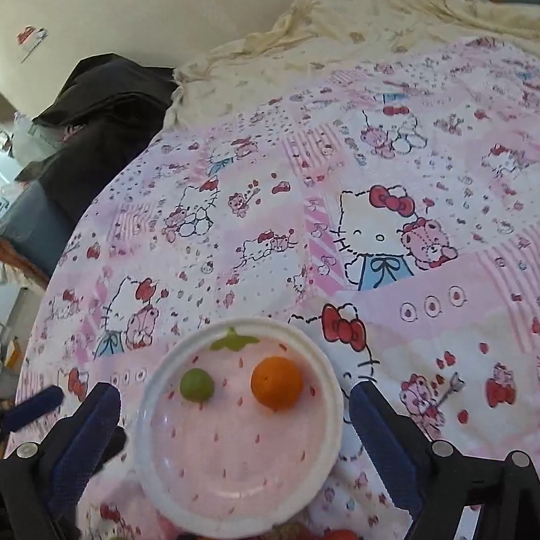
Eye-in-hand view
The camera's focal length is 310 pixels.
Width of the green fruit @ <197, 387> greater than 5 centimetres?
No.
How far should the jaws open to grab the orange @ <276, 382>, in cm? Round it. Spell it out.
Four centimetres.
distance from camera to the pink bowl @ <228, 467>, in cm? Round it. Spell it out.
Twenty-four centimetres.
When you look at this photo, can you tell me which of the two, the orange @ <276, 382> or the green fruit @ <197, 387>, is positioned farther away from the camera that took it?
The green fruit.
